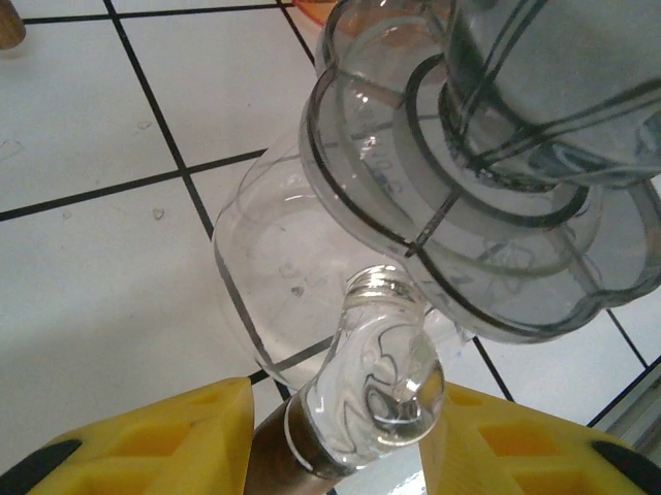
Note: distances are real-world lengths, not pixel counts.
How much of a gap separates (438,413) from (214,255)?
13.2 cm

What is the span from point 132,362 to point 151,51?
6.29 inches

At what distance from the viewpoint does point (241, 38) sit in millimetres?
236

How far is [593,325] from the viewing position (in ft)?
0.78

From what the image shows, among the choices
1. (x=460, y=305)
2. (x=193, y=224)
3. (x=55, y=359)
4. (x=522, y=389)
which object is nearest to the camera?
(x=460, y=305)

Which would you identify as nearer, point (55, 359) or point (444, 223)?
point (444, 223)

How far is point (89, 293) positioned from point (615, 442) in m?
0.17

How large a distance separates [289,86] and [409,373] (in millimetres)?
200

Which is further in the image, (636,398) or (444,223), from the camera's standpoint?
(636,398)

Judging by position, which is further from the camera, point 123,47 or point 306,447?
point 123,47

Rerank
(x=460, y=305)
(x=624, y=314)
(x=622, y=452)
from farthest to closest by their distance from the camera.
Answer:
(x=624, y=314), (x=460, y=305), (x=622, y=452)

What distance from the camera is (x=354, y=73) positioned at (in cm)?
9.4

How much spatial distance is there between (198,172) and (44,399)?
0.11m

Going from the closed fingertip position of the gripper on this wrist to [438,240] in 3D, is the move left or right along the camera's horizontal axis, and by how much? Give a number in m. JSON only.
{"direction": "right", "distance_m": 0.021}

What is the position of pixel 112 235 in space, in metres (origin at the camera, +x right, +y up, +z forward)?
(-0.091, 0.006, 0.170)

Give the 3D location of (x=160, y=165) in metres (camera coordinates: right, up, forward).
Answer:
(-0.078, 0.039, 0.190)

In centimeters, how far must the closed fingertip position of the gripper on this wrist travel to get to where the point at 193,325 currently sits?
9.3

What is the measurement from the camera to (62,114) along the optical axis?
0.603 feet

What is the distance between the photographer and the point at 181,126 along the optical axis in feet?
0.66

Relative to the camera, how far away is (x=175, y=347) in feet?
0.53

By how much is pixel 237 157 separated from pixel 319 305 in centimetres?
8.5

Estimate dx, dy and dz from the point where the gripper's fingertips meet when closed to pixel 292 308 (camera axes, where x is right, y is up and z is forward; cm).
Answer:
(-1.7, 0.8, 9.0)

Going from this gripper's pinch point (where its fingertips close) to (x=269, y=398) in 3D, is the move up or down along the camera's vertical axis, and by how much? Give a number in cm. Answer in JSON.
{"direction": "down", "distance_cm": 2.6}

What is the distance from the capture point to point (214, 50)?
227 mm

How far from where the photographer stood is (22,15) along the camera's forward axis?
197 millimetres

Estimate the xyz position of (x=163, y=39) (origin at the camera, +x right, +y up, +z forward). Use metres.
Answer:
(-0.089, 0.114, 0.218)

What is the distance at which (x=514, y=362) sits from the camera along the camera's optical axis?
210mm
